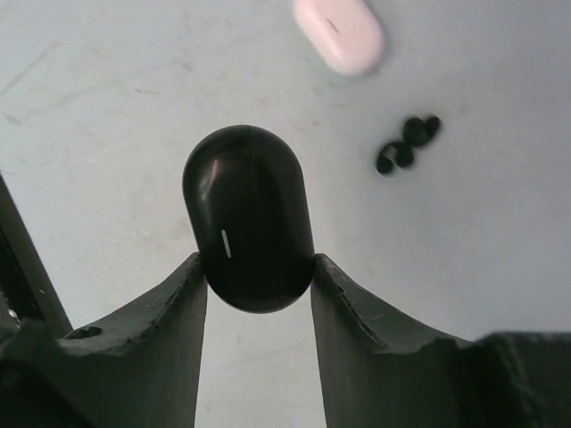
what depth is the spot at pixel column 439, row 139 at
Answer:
278mm.
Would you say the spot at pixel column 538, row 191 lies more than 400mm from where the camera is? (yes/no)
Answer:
No.
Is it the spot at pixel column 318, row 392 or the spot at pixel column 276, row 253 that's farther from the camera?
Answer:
The spot at pixel column 318, row 392.
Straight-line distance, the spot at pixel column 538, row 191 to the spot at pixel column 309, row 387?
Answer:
226mm.
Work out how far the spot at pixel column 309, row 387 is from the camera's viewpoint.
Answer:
301mm.
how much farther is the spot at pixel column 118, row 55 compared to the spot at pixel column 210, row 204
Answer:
135mm.
